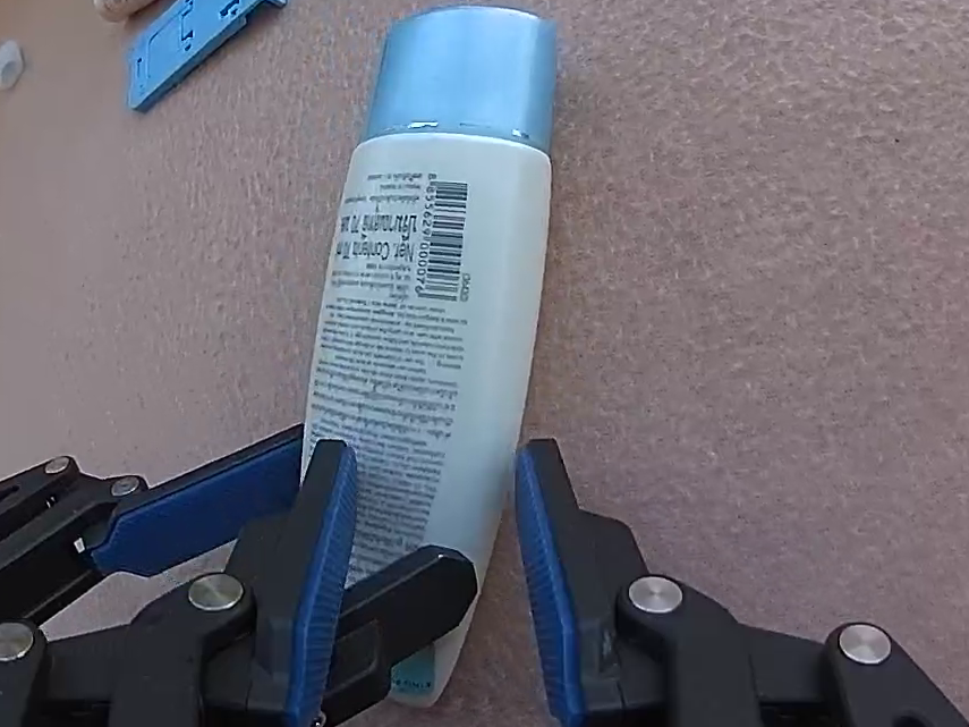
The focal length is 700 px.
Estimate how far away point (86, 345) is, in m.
0.230
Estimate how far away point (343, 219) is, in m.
0.141
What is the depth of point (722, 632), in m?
0.069
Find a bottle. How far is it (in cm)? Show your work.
Pixel: (432, 288)
Edges: (325, 280), (537, 311)
Apparent size = sqrt((537 - 325)**2 + (311 - 280)**2) = 214 px
True size ~ 4.2 cm
Depth = focal length * true size / apparent size = 700 * 4.2 / 214 = 13.7 cm
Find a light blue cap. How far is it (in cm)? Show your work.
Pixel: (458, 68)
Edges: (379, 67), (554, 82)
Apparent size = sqrt((554 - 379)**2 + (82 - 67)**2) = 176 px
True size ~ 3.7 cm
Depth = focal length * true size / apparent size = 700 * 3.7 / 176 = 14.7 cm
